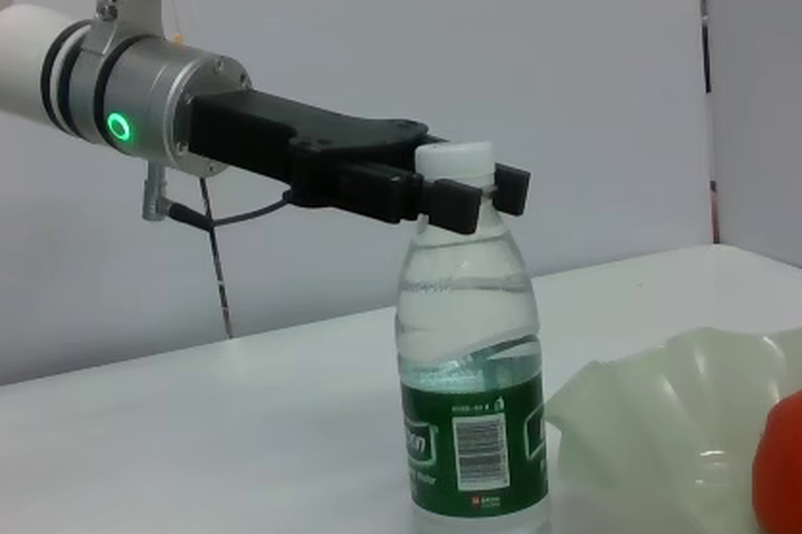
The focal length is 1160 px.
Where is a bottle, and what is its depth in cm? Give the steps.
Location: (466, 317)
Edge pixels: (400, 365), (540, 356)
Span in pixels = √((540 − 400)² + (365 − 356)²) = 140 px
Real span ≈ 5.7 cm
Depth = focal length × real span ÷ span in pixels = 1160 × 5.7 ÷ 140 = 47.2 cm
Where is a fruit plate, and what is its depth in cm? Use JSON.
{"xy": [662, 425], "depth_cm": 54.9}
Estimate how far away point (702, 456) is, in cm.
54.8
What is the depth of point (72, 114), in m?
0.505
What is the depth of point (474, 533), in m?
0.473
